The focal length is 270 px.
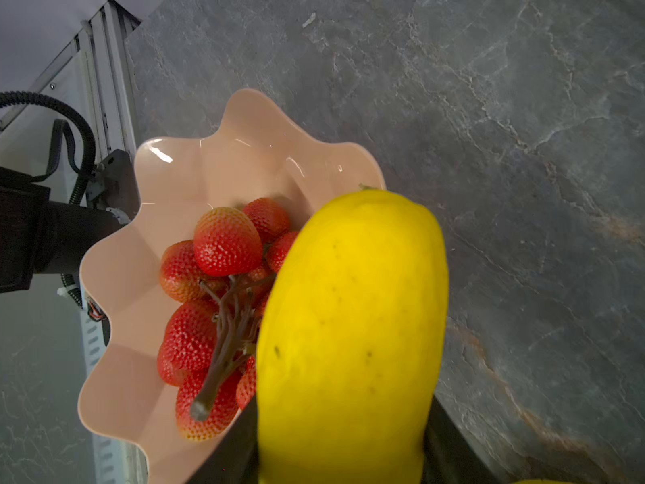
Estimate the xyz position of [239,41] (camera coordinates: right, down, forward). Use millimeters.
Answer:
(-84, -191, 278)

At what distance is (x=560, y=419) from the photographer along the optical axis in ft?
0.468

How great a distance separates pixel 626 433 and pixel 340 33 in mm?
311

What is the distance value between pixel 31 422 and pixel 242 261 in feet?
1.322

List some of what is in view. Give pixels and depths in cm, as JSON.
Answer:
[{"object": "yellow fruit", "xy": [352, 335], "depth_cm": 6.0}]

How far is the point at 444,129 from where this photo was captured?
18.3cm

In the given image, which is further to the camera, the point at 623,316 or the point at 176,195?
the point at 176,195

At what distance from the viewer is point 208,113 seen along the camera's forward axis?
28.6cm

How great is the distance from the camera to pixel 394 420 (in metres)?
0.061

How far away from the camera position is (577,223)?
146mm

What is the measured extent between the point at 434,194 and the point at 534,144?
6.5 cm

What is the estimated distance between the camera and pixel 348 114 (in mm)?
217

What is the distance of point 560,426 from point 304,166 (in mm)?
205

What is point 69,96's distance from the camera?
1.329 feet

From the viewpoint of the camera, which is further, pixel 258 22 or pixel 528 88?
pixel 258 22

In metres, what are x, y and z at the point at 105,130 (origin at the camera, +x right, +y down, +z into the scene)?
(-0.277, -0.134, 0.365)

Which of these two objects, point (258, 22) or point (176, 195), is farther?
point (258, 22)

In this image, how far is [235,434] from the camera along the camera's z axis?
0.068m
